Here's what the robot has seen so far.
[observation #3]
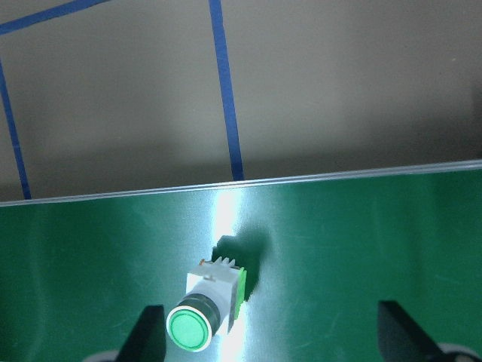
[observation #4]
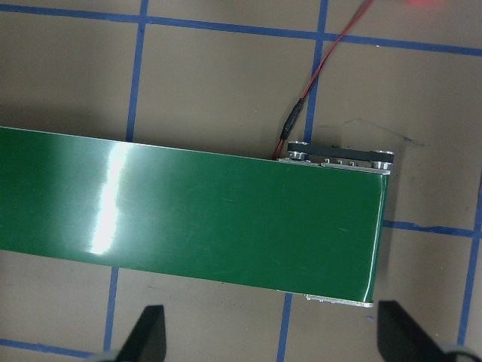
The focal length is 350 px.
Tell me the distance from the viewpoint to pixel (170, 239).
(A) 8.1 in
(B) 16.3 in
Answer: (B)
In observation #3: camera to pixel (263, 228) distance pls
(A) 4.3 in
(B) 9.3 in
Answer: (B)
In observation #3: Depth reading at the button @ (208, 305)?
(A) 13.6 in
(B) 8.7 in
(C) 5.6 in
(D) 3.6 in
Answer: (B)
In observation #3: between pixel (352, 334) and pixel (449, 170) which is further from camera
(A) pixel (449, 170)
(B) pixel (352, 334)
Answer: (B)
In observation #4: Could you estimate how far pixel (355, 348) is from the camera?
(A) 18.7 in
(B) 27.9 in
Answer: (A)
